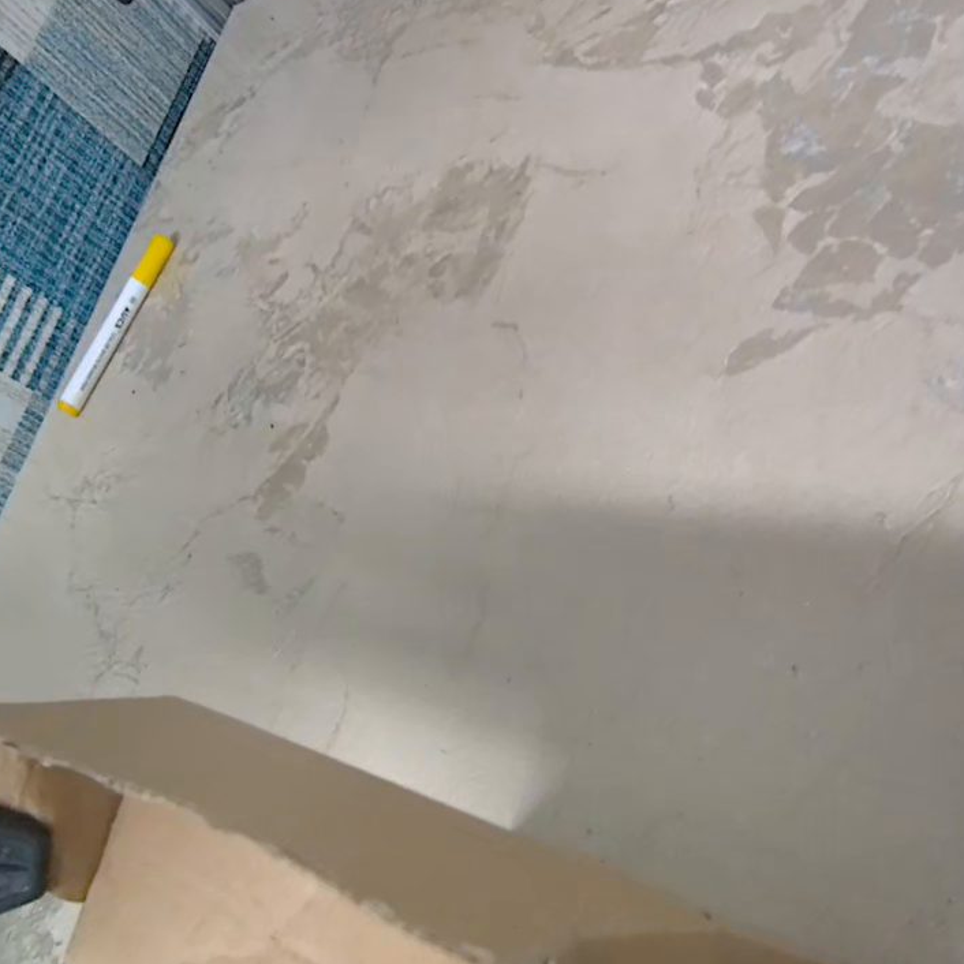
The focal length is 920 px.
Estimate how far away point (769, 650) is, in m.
0.306
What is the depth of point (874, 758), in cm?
27.5
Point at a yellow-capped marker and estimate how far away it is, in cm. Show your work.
Pixel: (156, 258)
Edge pixels: (64, 411), (166, 236)
Apparent span = sqrt((166 - 64)**2 + (411 - 236)**2) = 203 px
Actual span ~ 14.0 cm
Depth = focal length * actual span / apparent span = 920 * 14.0 / 203 = 63.4 cm
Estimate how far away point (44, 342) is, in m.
0.768
